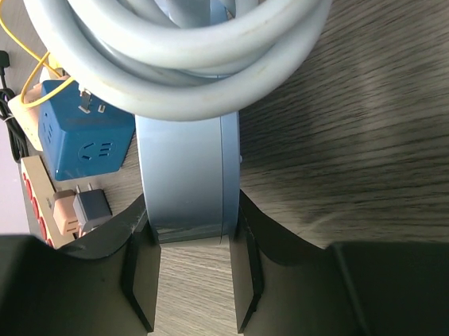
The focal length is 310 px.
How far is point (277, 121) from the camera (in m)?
0.14
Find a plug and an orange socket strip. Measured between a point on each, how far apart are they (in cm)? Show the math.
Plug: pixel (91, 207), depth: about 31.2 cm
Orange socket strip: pixel (40, 188), depth: about 49.0 cm
Gap across the image: about 14.6 cm
Depth gap = 49.0 - 31.2 = 17.8 cm
Total distance = sqrt(gap across the image^2 + depth gap^2) = sqrt(14.6^2 + 17.8^2) = 23.0 cm
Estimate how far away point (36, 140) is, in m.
0.30
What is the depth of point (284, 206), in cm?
14.8
